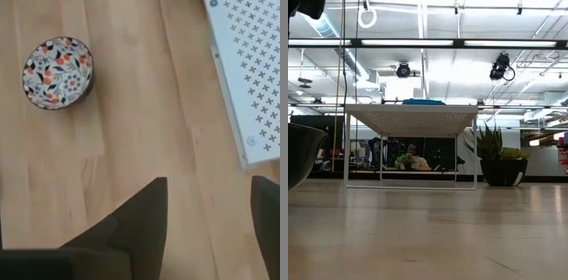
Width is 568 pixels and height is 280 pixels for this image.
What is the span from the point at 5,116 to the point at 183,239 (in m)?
0.379

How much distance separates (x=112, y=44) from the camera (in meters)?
0.523

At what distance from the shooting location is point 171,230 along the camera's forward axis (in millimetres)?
437

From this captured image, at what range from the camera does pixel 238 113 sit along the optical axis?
306 mm

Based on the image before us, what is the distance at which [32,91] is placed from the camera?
1.623ft

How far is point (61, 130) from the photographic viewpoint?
1.705 ft

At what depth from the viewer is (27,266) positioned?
0.123 ft

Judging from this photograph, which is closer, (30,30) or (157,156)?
(157,156)

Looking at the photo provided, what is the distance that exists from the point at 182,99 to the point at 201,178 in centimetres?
13.1

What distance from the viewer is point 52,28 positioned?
0.564 m

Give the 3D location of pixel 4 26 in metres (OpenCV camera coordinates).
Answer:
(-0.255, -0.217, 0.596)

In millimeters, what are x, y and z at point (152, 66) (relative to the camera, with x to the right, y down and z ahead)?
(23, -125, 493)

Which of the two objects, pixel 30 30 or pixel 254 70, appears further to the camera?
pixel 30 30

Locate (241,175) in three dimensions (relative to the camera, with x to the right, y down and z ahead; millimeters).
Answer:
(153, 53, 420)

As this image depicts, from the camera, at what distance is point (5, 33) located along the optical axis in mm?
592

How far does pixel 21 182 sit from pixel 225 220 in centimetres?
34.1

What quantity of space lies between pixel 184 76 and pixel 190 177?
6.50 inches

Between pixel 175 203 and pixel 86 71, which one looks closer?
pixel 175 203

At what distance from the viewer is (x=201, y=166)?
441mm

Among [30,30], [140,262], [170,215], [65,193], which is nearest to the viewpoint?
[140,262]

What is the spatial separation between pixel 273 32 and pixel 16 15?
19.31 inches

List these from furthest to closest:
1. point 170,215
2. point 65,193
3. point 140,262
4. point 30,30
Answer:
point 30,30
point 65,193
point 170,215
point 140,262

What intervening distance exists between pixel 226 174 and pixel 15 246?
0.360 meters
